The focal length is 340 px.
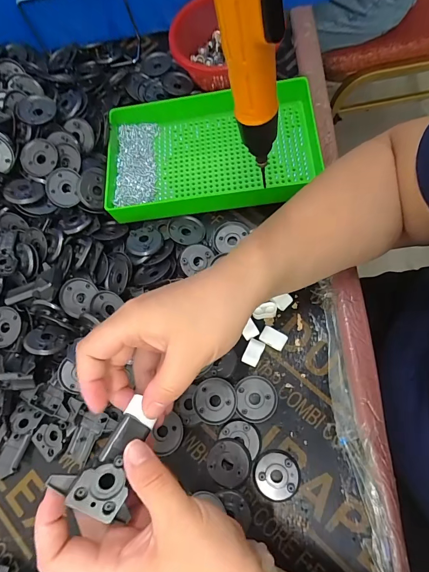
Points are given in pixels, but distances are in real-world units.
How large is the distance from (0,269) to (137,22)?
41.2 cm

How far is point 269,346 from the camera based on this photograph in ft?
1.117

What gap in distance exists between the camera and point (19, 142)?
1.368ft

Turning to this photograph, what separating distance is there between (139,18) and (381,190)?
1.470 feet

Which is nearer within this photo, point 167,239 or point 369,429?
point 369,429

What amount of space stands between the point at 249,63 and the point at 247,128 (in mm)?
52

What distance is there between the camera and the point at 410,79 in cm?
86.1

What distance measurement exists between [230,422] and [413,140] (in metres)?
0.318

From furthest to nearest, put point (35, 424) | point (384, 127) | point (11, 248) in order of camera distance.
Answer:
point (384, 127) → point (11, 248) → point (35, 424)

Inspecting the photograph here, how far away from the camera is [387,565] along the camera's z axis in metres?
0.262

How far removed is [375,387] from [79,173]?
39.7 centimetres

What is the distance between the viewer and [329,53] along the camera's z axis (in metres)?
0.831

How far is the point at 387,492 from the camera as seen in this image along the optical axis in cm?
27.7

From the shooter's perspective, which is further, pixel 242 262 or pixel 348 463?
pixel 348 463

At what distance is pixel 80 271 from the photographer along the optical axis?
0.382 m

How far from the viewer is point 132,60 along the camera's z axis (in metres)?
0.521

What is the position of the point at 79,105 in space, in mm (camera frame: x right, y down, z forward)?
(-163, -218, 428)

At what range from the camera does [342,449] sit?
0.298m

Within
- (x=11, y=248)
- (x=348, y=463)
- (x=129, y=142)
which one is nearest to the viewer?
(x=348, y=463)

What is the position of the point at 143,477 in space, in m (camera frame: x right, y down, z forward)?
(-0.045, 0.122, 0.206)

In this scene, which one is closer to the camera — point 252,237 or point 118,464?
point 118,464

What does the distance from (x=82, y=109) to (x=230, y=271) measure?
0.328 metres

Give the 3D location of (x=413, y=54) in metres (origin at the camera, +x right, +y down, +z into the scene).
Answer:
(0.478, -0.550, 0.825)
